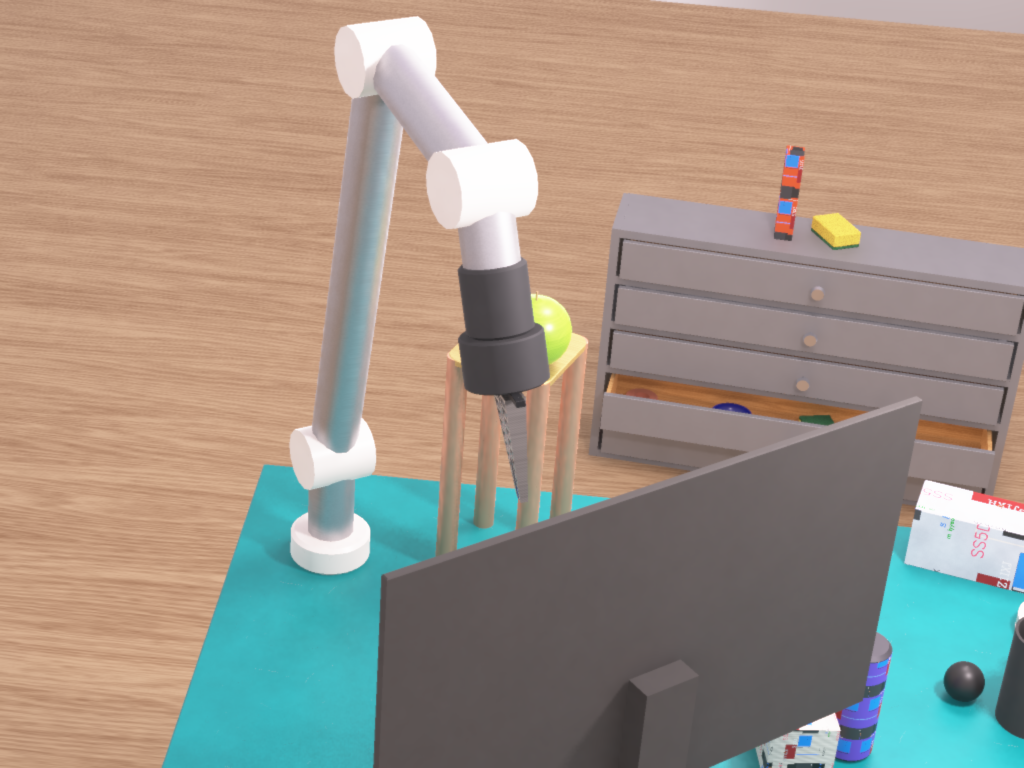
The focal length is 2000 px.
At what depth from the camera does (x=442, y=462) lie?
7.186 feet

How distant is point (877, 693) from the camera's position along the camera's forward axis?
6.493ft

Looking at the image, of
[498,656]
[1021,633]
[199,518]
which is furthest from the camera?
[199,518]

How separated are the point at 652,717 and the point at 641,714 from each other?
11 millimetres

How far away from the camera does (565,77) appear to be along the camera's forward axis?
5.941 metres

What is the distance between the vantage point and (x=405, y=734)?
1539 millimetres

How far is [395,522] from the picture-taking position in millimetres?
2334

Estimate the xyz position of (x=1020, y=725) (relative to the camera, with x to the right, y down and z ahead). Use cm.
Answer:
(52.5, 35.2, 206.6)

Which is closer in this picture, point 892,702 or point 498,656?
point 498,656

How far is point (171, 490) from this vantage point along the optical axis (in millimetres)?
3931

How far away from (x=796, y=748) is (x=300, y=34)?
446.5 centimetres

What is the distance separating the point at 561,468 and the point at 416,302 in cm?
245.5

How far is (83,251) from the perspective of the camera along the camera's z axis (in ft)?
15.668

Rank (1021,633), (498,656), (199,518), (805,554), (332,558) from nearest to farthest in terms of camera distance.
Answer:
(498,656) → (805,554) → (1021,633) → (332,558) → (199,518)

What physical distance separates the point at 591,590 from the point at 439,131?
1.439 feet

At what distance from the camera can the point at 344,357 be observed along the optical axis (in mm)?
2083

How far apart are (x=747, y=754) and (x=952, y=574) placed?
428 mm

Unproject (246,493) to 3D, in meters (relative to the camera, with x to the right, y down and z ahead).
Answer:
(-0.522, 0.215, 3.939)

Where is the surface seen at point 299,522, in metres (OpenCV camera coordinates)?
(-0.240, 0.156, 2.259)

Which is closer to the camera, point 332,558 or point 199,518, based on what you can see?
point 332,558

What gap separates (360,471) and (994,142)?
394.4 centimetres

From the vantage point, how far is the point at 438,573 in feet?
4.846

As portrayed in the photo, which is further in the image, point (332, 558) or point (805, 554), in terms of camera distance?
point (332, 558)
